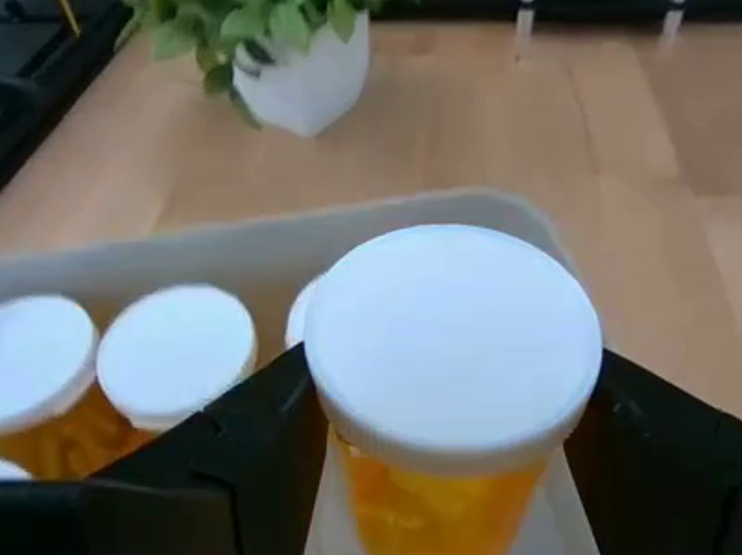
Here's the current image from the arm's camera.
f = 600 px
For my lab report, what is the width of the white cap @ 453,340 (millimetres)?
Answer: 44 millimetres.
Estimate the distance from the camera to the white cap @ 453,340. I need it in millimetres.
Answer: 90 millimetres.
